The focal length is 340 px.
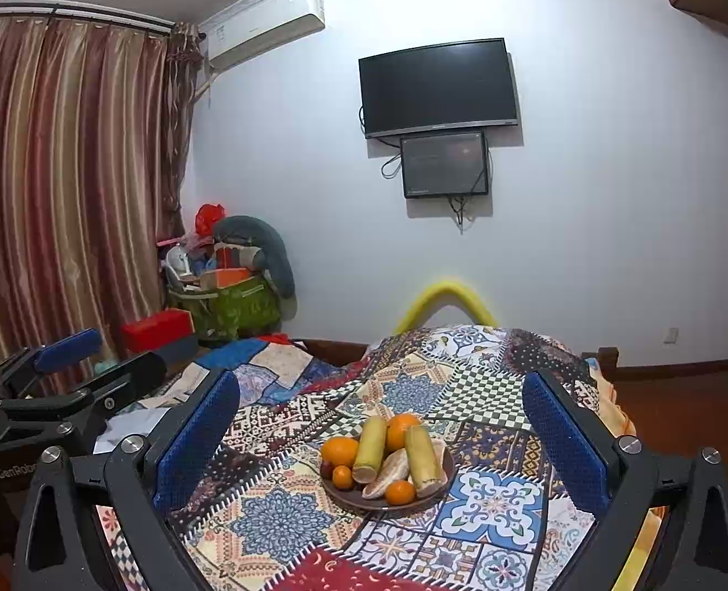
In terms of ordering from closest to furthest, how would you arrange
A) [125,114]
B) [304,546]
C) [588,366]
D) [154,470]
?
[154,470] < [304,546] < [588,366] < [125,114]

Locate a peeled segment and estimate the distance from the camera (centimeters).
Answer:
(389,472), 40.9 centimeters

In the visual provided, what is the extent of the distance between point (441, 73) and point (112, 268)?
1.969 m

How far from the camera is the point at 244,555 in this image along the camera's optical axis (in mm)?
296

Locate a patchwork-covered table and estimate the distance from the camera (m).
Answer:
(290, 519), 0.365 m

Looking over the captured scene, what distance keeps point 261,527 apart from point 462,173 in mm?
1432

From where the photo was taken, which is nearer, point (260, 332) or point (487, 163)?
point (487, 163)

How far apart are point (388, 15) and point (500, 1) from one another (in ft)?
1.928

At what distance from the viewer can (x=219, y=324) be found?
1.680 meters

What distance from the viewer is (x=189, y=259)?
186.8cm

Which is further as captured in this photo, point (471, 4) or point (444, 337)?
point (471, 4)

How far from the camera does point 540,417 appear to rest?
0.104m

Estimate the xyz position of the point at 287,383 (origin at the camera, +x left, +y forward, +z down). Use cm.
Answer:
(26.0, 110.7, 30.0)

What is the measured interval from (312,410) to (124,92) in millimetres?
2095

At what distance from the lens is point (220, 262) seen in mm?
1768

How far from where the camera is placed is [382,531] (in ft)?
1.120

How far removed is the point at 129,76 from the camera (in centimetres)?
139.4

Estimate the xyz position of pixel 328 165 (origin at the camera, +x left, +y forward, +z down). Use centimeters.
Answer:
(19.3, 168.6, -67.9)

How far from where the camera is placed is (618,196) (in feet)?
3.842
